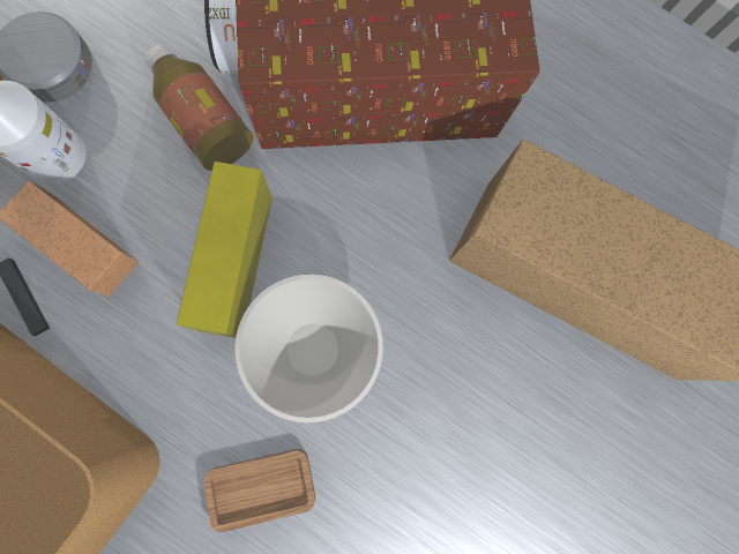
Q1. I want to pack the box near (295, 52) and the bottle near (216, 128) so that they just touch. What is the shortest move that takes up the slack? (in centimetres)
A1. 0.4

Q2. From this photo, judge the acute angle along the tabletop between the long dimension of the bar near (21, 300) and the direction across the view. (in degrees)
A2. 59

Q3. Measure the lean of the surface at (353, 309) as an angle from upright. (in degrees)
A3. 31

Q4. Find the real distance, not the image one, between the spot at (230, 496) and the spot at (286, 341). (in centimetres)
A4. 15.2

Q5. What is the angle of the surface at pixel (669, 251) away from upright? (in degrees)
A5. 90

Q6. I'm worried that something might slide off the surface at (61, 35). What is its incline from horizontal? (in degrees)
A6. 0

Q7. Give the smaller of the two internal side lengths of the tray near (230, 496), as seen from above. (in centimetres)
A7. 4.3

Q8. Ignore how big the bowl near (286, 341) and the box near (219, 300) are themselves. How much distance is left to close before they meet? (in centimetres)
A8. 0.4

